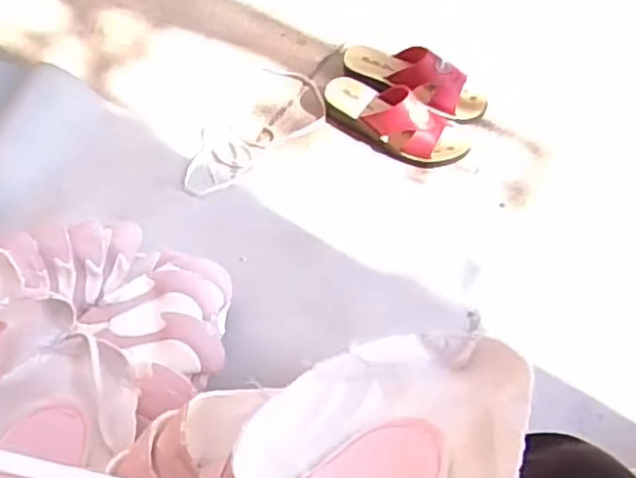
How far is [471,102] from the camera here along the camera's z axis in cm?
98.7

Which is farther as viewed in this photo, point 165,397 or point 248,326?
point 248,326

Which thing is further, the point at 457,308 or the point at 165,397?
the point at 457,308

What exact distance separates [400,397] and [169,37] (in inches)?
33.46

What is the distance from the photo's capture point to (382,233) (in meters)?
0.891

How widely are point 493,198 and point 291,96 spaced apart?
34.2cm

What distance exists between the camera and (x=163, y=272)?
743 millimetres

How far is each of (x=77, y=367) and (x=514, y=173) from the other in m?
0.641

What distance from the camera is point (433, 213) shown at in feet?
3.054

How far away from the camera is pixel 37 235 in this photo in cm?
71.1

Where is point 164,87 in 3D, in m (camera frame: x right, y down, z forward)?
(-0.243, -0.239, 1.033)

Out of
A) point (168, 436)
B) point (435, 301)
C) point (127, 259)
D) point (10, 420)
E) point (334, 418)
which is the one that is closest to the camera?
point (334, 418)

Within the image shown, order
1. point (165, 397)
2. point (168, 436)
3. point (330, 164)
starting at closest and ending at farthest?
point (168, 436), point (165, 397), point (330, 164)

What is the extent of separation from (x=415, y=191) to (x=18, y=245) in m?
0.525

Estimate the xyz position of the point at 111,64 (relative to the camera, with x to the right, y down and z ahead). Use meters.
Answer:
(-0.334, -0.282, 1.058)

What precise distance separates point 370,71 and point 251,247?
1.145ft

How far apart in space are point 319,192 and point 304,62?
0.256 m

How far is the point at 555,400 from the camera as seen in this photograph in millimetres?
760

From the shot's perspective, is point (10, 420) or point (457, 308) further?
point (457, 308)

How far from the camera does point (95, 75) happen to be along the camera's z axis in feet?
3.433

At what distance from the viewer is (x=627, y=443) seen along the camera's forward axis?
765 millimetres

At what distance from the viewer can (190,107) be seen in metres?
1.012

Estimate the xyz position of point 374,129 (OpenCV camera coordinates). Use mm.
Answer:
(81, -158, 957)
